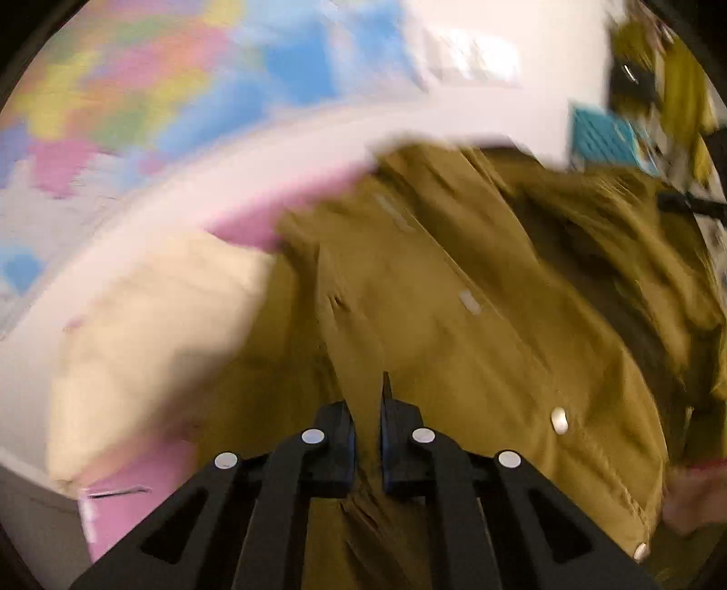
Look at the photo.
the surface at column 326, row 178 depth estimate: 41 centimeters
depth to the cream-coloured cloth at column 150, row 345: 20 centimeters
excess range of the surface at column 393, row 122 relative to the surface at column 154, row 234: 5 centimeters
